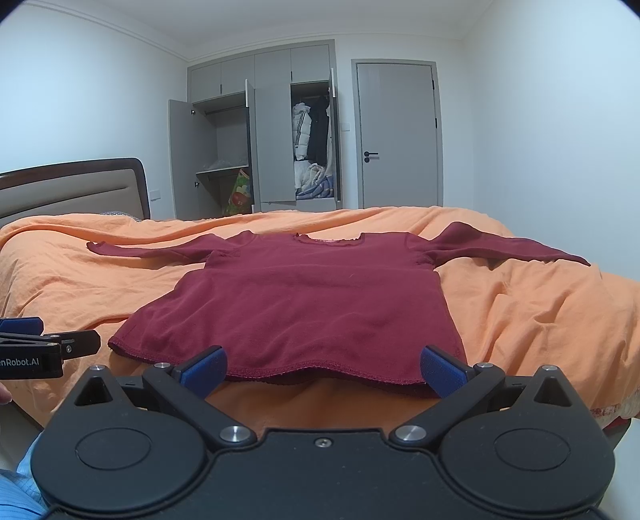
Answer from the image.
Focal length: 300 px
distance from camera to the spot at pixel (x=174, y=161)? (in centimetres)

Around 280.7 cm.

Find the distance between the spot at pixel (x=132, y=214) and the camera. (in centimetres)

Around 196.3 cm.

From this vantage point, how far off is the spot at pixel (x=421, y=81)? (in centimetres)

Around 256.3 cm.

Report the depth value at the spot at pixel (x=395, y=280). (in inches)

Around 15.6 in.

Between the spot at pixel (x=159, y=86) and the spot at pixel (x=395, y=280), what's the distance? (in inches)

Around 130.4 in.

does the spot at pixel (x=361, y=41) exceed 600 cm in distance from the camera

No.

